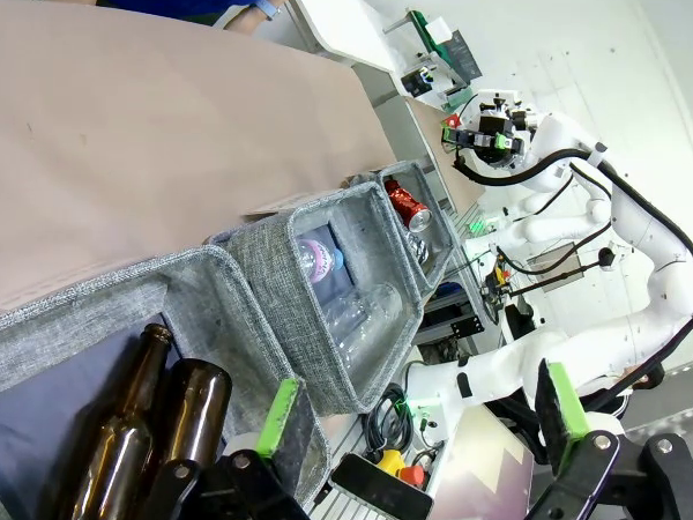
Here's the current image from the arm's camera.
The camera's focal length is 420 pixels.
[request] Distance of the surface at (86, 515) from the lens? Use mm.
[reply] Roughly 197 mm from the viewpoint.
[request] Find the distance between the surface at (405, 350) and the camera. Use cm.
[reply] I'd estimate 55.2 cm.
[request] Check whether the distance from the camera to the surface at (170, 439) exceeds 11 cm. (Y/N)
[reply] Y
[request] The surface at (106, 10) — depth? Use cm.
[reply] About 38.5 cm.
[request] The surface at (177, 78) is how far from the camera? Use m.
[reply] Looks like 0.471 m.
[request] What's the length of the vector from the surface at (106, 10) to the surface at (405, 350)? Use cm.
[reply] Close to 58.7 cm.
